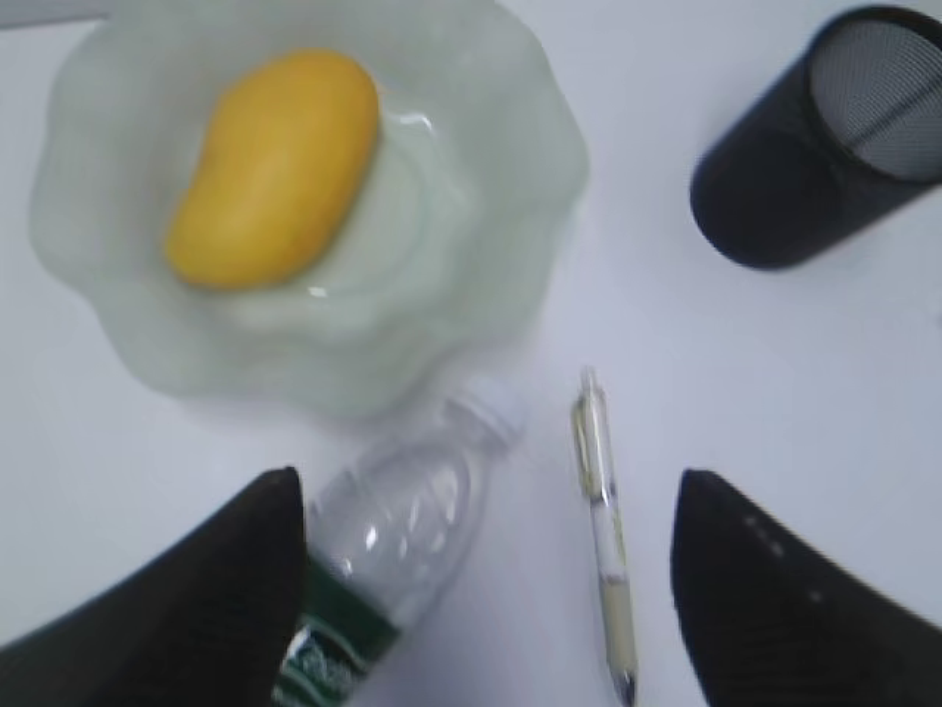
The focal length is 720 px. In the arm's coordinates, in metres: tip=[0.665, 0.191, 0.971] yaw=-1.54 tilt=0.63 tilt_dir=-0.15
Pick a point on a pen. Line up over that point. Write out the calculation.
Pen: pixel (590, 416)
Spot straight below the gripper: (423, 525)
Offset right in the image ≈ 0.075 m
Offset up in the image ≈ 0.048 m
Image right, in the arm's axes = (cos(yaw), sin(yaw)) = (cos(-1.54), sin(-1.54)) = (0.031, -1.000)
Image up, in the arm's axes = (-sin(yaw), cos(yaw)) = (1.000, 0.031)
Move = offset right · image right + offset up · image up = 0.075 · (0.031, -1.000) + 0.048 · (1.000, 0.031) = (0.050, -0.074) m
Goal = tip + move = (0.665, 0.191) + (0.050, -0.074) = (0.715, 0.117) m
Distance to move = √(0.050² + (-0.074)²) = 0.089 m
Lined up to begin with (within 0.02 m)? 0.089 ≥ 0.02, so no
